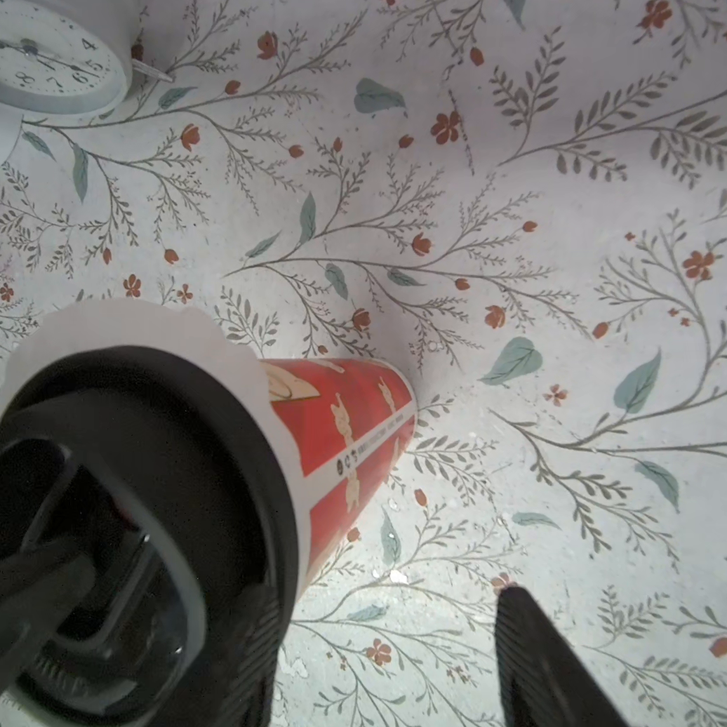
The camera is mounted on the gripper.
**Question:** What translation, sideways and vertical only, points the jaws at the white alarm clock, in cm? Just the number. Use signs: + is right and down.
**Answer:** (-20.3, -11.7)

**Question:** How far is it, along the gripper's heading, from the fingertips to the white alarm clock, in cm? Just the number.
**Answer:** 24.5

